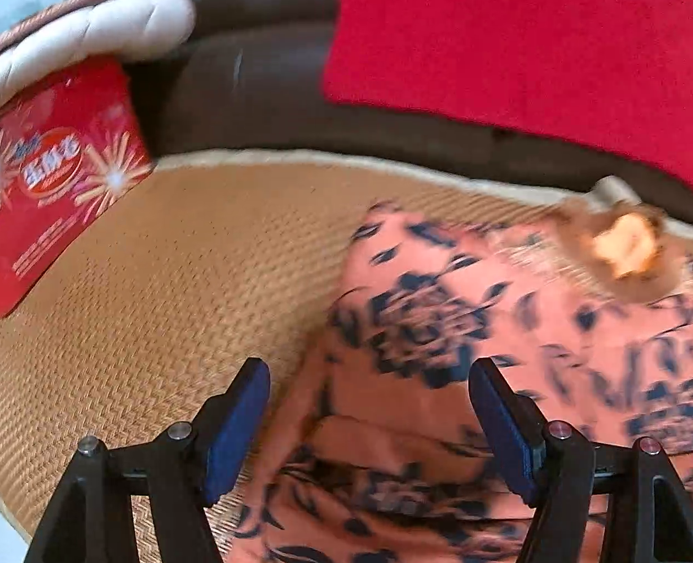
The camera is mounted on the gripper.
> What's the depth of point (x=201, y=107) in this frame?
About 401 mm.
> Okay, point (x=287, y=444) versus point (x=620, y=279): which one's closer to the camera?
Point (x=287, y=444) is in front.
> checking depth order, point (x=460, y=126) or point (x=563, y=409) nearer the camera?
Point (x=563, y=409), I think.
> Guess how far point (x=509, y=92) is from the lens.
Point (x=509, y=92) sits about 316 mm away.
